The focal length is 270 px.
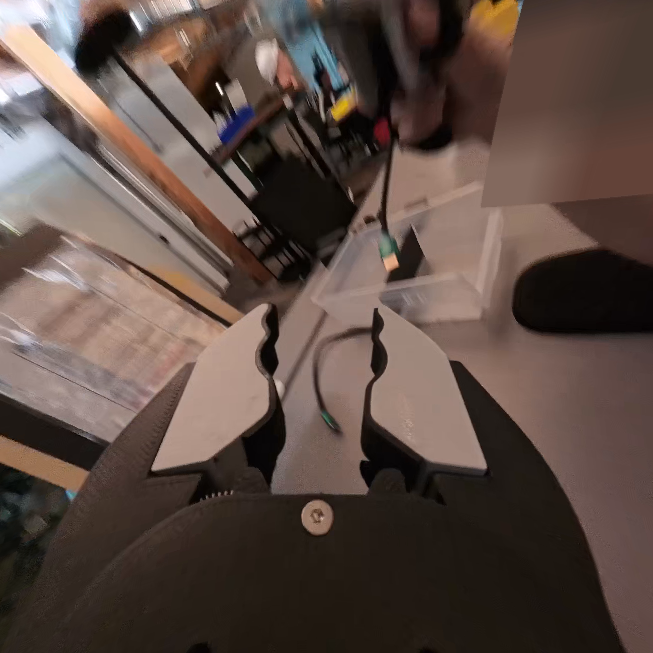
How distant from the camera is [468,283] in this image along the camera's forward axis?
347 mm

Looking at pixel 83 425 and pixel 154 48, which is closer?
pixel 83 425

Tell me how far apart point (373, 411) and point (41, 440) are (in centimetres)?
49.4

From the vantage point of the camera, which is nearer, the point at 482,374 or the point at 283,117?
the point at 482,374

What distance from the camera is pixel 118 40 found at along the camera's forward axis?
4.820ft

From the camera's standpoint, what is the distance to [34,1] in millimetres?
1875

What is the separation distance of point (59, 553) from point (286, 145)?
466.9 cm

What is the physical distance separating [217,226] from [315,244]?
2.30 metres

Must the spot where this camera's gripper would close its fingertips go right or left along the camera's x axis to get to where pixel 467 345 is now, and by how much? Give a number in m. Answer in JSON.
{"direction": "right", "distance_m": 0.199}

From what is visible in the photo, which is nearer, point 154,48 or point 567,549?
point 567,549

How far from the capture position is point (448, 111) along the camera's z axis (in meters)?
0.23

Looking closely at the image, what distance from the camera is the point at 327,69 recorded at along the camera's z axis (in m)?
4.54

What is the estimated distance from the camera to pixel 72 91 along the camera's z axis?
2.19m

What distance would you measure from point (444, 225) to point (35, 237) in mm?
717

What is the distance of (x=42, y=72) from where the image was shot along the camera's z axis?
208.2cm

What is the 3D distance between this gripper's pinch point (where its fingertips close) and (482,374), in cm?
29.1

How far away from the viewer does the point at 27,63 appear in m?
2.04

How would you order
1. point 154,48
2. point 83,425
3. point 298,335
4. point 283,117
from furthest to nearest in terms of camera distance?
point 154,48
point 283,117
point 298,335
point 83,425

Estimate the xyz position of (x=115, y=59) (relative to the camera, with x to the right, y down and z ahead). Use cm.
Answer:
(-113.5, -143.9, 147.4)

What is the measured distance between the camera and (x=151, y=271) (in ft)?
1.57

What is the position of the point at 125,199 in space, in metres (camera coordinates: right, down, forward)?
(-2.566, -1.619, 3.500)

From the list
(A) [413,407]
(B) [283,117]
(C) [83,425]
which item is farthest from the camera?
(B) [283,117]

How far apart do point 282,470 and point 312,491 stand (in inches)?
2.94

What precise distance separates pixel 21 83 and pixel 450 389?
3707mm

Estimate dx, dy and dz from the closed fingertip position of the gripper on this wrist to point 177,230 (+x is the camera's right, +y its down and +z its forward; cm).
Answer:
(-241.6, -154.4, 428.5)

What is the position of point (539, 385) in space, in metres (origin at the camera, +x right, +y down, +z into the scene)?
(0.234, 0.065, 0.302)

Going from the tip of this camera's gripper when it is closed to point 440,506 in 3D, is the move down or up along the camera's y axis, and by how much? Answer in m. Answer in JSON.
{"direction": "down", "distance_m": 0.043}
